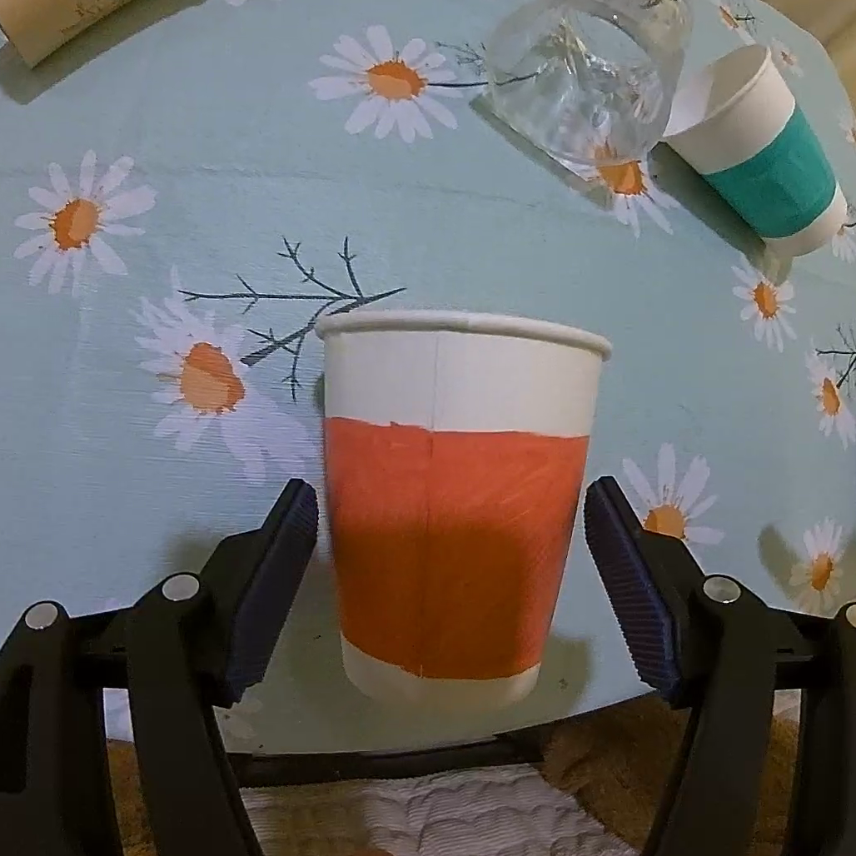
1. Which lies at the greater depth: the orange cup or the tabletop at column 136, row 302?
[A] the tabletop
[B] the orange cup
A
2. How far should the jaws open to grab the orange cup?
6 centimeters.
